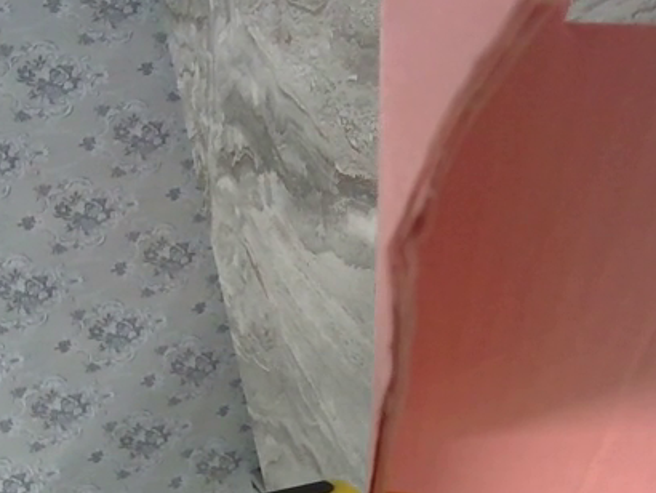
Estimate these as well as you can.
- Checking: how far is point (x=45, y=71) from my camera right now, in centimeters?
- 55 cm
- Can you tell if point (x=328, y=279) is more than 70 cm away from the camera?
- No
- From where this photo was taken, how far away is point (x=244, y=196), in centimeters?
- 46 cm
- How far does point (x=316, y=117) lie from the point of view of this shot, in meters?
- 0.32 m
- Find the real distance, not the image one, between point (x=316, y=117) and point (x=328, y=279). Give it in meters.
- 0.09 m
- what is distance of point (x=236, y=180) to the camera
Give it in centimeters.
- 46 cm
